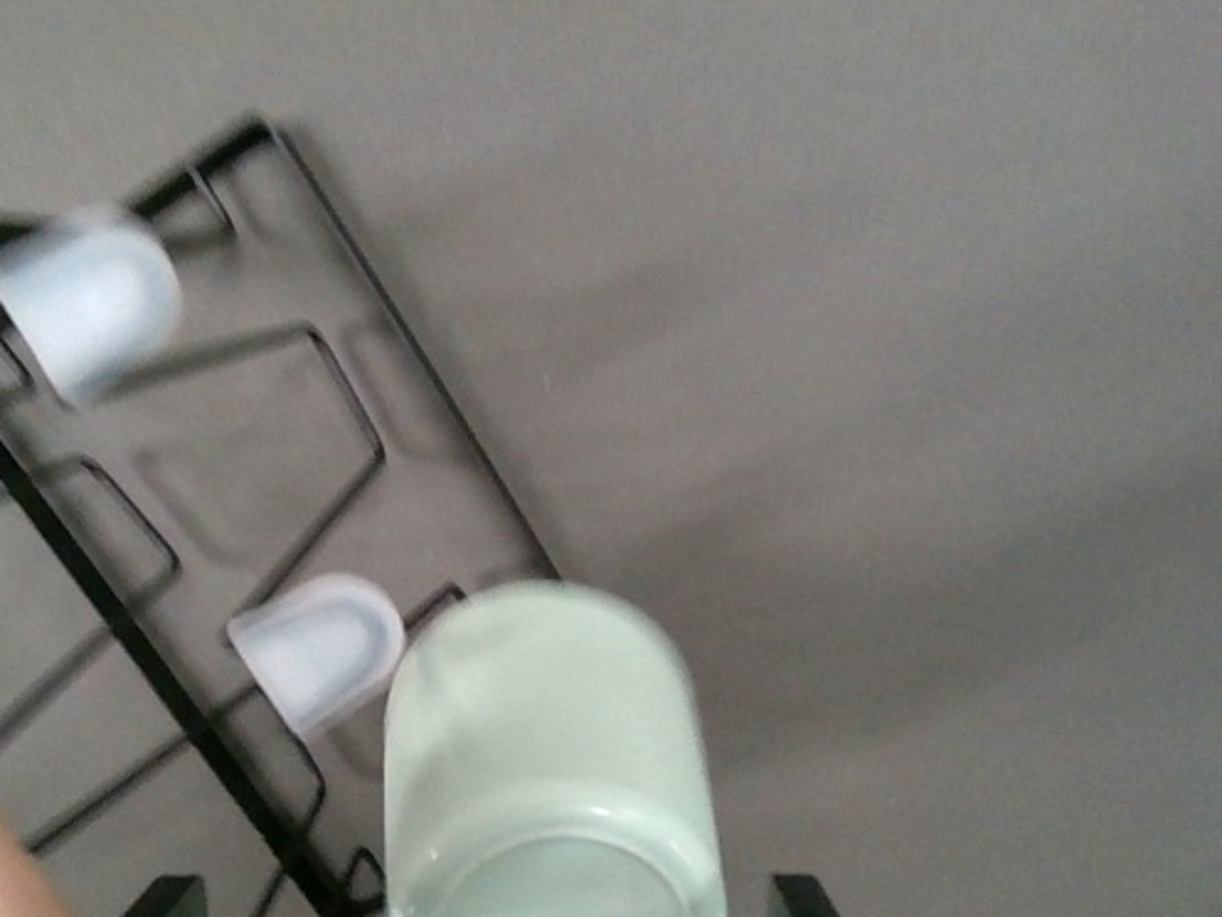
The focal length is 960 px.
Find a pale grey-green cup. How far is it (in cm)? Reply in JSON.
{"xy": [548, 827], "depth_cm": 14.6}
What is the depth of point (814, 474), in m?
0.293
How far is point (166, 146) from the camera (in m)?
0.272
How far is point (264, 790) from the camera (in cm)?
32.8
